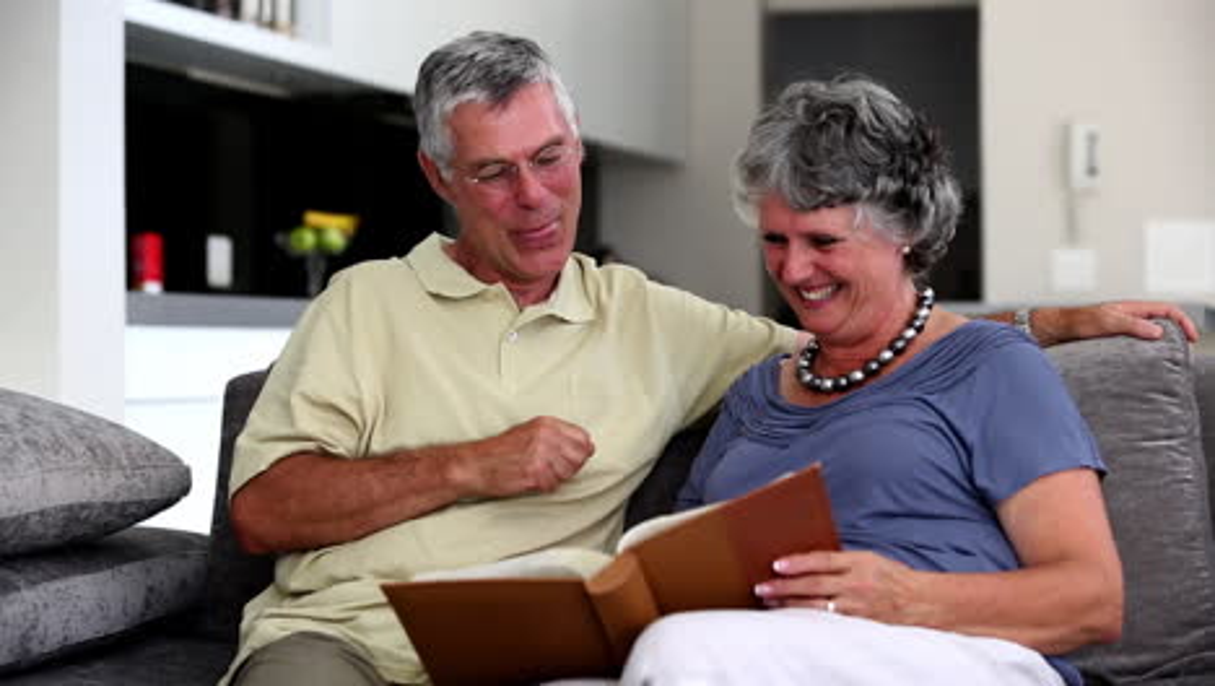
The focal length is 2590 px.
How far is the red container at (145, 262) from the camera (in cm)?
437.7
